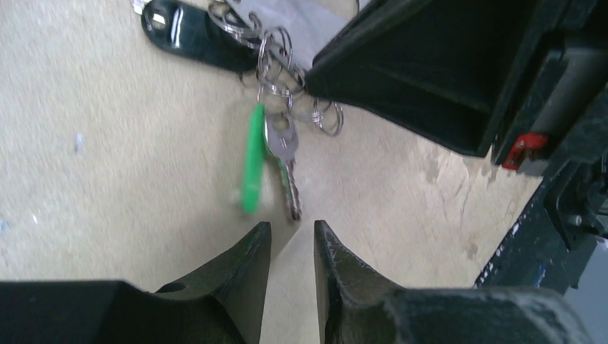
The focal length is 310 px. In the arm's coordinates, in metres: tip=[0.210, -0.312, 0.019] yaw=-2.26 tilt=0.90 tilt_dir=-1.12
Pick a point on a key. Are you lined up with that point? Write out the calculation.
Key: pixel (282, 137)
Where the gripper would land if it went straight down: (284, 223)
Offset right in the image ~ -0.004 m
Offset up in the image ~ 0.043 m
Image right, in the arm's axes = (cos(yaw), sin(yaw)) = (cos(-2.26), sin(-2.26)) = (-0.636, -0.772)
Image up, in the arm's axes = (-sin(yaw), cos(yaw)) = (0.772, -0.636)
Move = offset right * image right + offset up * image up = -0.004 * (-0.636, -0.772) + 0.043 * (0.772, -0.636) = (0.036, -0.024) m
New position = tip + move = (0.210, -0.312) + (0.036, -0.024) = (0.246, -0.336) m
Length of the move = sqrt(0.036**2 + (-0.024)**2) = 0.043 m
Lined up (within 0.02 m)? 0.043 >= 0.02, so no
